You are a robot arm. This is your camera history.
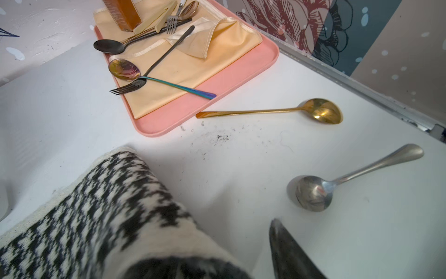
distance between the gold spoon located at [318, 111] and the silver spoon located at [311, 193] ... 108 mm
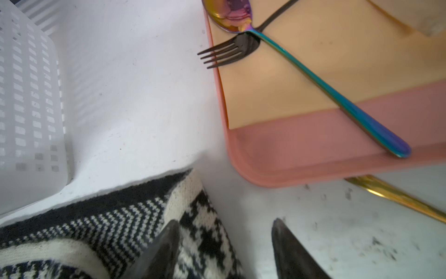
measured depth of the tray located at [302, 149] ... 129 mm
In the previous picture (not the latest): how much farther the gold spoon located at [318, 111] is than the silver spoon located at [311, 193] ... 47 mm
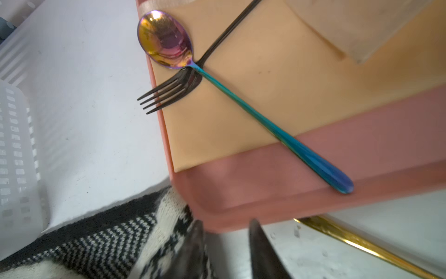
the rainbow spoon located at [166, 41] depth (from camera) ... 139 mm
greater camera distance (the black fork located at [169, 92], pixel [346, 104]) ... the black fork located at [169, 92]
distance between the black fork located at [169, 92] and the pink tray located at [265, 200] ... 122 mm
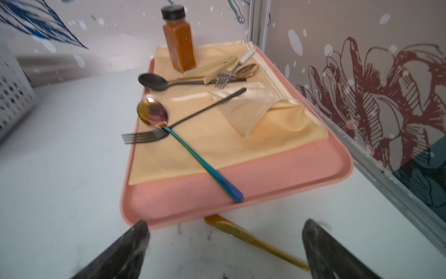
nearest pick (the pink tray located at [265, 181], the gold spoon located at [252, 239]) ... the gold spoon
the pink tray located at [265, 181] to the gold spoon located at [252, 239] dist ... 61 mm
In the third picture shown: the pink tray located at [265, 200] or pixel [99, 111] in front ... the pink tray located at [265, 200]
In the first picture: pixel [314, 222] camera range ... 168 mm
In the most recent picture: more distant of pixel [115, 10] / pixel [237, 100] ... pixel [115, 10]
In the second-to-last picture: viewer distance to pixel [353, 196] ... 106 mm
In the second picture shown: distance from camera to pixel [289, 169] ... 129 mm
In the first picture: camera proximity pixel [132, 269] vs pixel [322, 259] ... pixel [132, 269]
